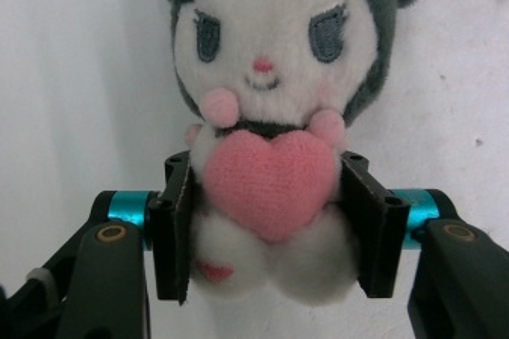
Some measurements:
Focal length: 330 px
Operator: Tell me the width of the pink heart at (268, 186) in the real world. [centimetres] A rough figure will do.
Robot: 3
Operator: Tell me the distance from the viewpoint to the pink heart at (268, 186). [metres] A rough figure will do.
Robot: 0.07
